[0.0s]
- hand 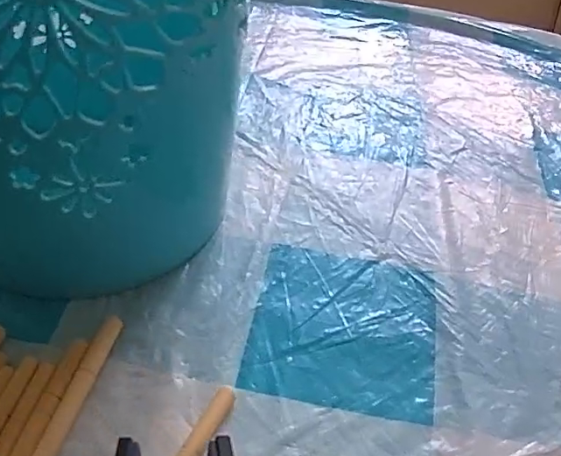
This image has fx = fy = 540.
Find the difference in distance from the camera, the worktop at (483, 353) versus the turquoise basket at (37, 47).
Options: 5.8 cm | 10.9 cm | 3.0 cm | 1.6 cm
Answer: 5.8 cm
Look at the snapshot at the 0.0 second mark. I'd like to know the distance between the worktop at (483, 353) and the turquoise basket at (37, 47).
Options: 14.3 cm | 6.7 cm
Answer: 14.3 cm
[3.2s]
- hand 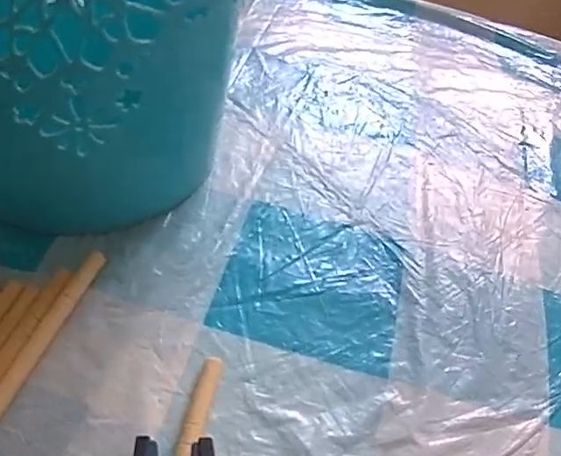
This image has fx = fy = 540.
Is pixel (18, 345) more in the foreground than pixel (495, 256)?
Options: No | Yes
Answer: Yes
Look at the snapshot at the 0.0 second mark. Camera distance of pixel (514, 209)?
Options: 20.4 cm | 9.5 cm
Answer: 20.4 cm
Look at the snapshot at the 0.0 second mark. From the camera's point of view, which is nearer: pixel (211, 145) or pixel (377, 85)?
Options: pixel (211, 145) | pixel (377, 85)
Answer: pixel (211, 145)
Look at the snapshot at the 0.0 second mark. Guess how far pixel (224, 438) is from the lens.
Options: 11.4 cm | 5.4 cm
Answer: 11.4 cm
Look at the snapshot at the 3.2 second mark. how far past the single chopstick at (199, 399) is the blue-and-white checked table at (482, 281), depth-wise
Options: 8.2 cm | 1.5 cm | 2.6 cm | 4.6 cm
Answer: 4.6 cm
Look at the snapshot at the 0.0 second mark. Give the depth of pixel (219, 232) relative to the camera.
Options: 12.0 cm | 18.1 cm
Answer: 18.1 cm
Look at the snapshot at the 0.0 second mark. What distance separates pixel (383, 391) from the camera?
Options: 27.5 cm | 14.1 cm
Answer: 14.1 cm
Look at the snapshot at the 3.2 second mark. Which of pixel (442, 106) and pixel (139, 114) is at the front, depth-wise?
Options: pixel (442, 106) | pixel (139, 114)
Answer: pixel (139, 114)
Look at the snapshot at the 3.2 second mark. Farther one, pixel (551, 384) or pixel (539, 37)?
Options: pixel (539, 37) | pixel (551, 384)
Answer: pixel (539, 37)
